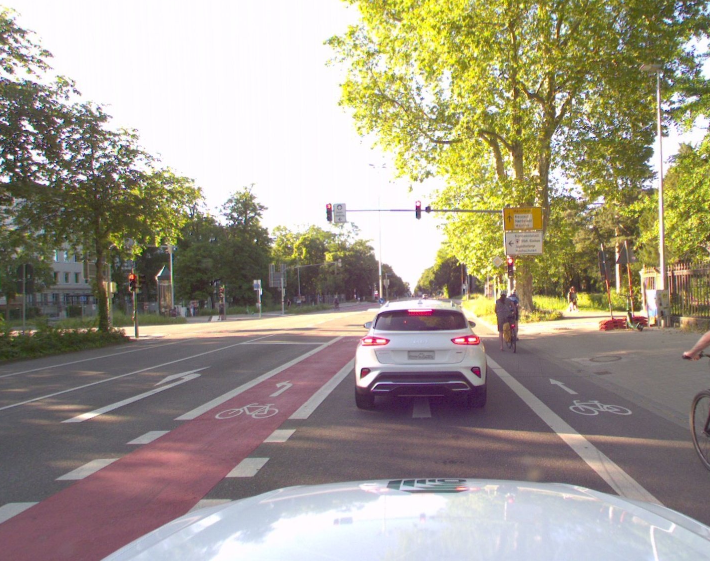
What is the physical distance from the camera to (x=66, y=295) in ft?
265

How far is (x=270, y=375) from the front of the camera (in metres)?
9.95

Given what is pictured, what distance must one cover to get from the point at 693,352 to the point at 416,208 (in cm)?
1924

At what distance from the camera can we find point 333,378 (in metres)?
9.30

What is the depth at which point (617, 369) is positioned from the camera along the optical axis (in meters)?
8.87

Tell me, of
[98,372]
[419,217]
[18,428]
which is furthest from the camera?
[419,217]

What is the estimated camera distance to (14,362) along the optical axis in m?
16.7

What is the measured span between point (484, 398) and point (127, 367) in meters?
9.35

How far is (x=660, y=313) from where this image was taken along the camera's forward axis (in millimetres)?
14555

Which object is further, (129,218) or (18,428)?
(129,218)

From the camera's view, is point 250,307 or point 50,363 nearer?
point 50,363

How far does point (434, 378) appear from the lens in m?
6.08

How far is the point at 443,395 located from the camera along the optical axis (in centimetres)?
681

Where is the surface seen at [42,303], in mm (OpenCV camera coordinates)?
(-42601, 3261, 74085)

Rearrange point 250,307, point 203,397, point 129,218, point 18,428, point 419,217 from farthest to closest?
point 250,307 > point 419,217 > point 129,218 > point 203,397 > point 18,428

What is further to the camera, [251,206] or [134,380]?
[251,206]

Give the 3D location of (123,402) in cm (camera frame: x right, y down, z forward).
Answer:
(-345, 185, 792)

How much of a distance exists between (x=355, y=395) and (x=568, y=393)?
10.9 feet

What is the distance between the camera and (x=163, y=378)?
10089 mm

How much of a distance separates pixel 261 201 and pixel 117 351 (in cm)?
5400

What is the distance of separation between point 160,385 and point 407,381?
525cm

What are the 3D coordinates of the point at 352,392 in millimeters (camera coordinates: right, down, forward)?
(7, 1780, 7838)

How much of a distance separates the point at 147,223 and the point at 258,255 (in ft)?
147
